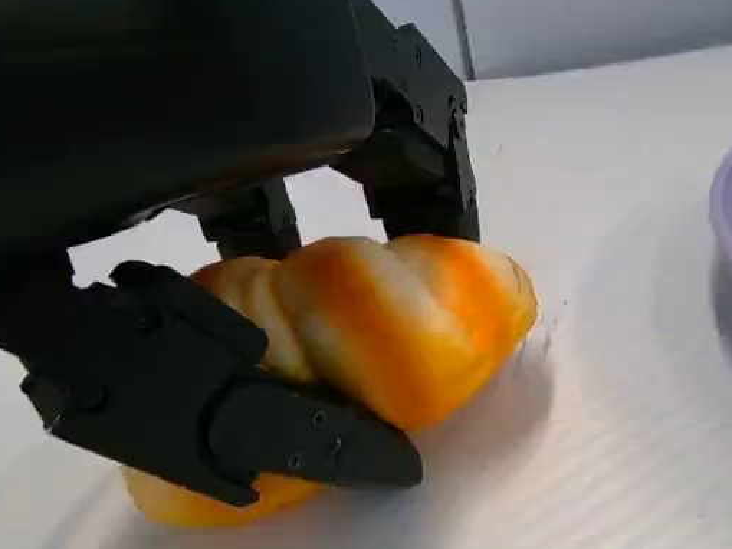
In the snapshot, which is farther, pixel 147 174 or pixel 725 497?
pixel 725 497

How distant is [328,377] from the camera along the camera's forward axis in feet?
0.363

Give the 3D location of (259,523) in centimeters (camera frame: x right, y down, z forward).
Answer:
(-2.5, 5.9, 13.2)

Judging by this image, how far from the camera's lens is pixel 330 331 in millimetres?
110

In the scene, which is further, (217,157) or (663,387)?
(663,387)

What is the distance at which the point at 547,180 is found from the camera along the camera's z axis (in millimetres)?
256

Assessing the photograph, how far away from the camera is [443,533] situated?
0.382 feet

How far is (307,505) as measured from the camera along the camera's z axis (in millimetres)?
133

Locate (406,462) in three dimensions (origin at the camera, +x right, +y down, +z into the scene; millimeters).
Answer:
(8, 38, 115)

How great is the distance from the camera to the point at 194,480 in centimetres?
8.7

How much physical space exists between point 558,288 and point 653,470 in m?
0.075

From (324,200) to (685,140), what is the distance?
18.0cm

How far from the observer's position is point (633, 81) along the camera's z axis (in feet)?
1.147

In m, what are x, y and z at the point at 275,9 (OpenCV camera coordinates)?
(-0.011, -0.033, 0.070)

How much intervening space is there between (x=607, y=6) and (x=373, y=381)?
1.253ft

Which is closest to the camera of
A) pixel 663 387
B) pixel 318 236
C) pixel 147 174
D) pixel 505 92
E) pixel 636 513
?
pixel 147 174

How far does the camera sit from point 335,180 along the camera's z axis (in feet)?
1.105

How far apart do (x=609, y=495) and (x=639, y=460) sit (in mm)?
12

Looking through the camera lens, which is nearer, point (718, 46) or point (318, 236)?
point (318, 236)

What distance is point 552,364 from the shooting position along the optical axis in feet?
0.498

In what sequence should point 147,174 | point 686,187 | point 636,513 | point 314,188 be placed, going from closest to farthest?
point 147,174 → point 636,513 → point 686,187 → point 314,188

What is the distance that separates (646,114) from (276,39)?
283 millimetres

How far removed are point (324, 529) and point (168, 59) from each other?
0.339ft
